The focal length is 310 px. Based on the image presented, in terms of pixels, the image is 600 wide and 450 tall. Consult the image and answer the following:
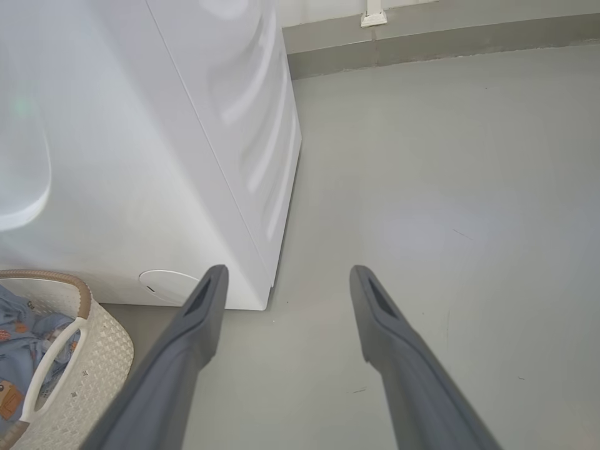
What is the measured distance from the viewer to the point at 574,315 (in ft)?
1.17

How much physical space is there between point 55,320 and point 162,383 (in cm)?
52.0

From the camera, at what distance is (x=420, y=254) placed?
1.465ft

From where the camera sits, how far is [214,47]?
0.865 ft

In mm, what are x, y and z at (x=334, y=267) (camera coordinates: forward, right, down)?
(460, 50, 62)

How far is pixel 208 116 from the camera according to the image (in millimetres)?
253

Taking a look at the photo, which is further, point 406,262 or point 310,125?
point 310,125

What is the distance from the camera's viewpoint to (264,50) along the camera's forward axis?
407mm

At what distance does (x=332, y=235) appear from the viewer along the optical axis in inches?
19.61

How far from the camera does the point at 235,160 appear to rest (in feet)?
1.01

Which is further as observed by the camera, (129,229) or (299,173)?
(299,173)

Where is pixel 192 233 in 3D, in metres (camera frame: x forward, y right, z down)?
(0.288, -0.103, 0.008)

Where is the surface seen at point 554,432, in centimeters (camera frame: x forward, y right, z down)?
(29.2, 23.9, 19.5)

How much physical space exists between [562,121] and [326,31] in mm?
610

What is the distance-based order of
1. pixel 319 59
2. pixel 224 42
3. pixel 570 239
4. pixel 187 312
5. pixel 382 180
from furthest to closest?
1. pixel 319 59
2. pixel 382 180
3. pixel 570 239
4. pixel 224 42
5. pixel 187 312

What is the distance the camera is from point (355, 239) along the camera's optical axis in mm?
486

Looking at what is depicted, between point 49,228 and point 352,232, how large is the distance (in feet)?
1.31

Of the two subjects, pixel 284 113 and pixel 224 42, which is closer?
pixel 224 42

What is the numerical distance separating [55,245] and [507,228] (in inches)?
23.35

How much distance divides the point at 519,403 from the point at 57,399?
462 millimetres

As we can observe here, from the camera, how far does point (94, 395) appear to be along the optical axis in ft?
1.10

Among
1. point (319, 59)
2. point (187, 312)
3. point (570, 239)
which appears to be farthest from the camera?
point (319, 59)

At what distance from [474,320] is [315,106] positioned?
0.59m
